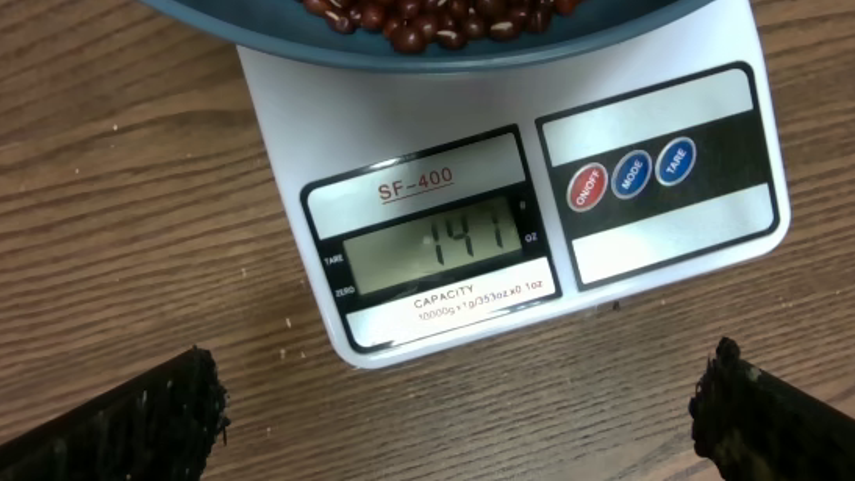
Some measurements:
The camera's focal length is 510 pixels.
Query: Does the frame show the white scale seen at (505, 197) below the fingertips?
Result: no
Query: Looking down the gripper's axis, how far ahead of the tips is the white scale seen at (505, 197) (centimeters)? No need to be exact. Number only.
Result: 7
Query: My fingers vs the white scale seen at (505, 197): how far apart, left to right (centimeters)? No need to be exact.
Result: right 1
